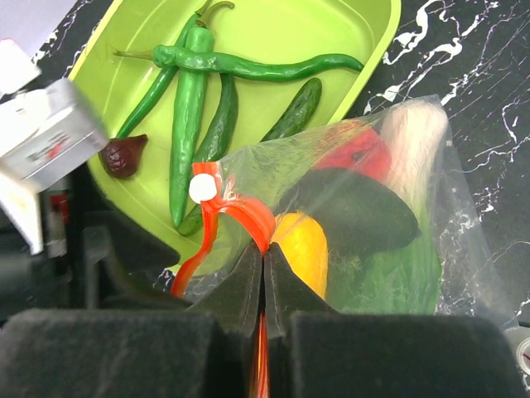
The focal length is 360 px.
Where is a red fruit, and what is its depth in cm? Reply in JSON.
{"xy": [119, 155], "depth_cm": 41.5}
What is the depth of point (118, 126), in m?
0.460
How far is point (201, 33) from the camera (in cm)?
41.6
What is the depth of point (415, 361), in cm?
3.1
